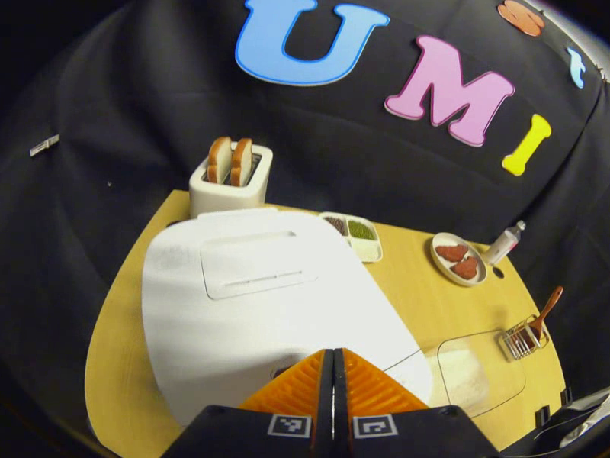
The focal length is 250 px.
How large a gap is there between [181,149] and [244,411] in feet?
2.107

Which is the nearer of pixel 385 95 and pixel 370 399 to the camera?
pixel 370 399

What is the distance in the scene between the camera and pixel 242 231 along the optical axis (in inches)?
9.91

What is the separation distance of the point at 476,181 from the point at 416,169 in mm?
249

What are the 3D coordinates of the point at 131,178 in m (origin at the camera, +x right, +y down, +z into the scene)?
(-0.511, -0.175, 0.567)

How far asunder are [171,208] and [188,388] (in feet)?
1.772

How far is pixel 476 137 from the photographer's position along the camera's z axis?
52.5 centimetres

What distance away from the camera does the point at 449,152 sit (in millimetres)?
567

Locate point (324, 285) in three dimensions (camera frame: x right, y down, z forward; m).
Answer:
(0.017, 0.058, 0.214)

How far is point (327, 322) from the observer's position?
18.2cm

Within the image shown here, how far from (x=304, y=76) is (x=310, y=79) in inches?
0.64

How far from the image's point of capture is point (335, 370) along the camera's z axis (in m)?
0.109

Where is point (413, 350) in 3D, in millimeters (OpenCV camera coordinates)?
(89, 116, 166)

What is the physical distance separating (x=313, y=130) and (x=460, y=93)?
1.324 feet

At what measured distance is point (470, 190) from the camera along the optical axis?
26.23 inches

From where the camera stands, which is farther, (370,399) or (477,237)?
(477,237)

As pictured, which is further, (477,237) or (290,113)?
(477,237)

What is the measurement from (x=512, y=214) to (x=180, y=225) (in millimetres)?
1142

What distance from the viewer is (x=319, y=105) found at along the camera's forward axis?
49.6 centimetres

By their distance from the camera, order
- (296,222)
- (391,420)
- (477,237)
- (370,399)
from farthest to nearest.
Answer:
(477,237) > (296,222) > (370,399) > (391,420)

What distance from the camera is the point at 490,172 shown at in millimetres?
612

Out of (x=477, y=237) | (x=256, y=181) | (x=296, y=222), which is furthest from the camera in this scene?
(x=477, y=237)

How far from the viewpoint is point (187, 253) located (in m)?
0.216
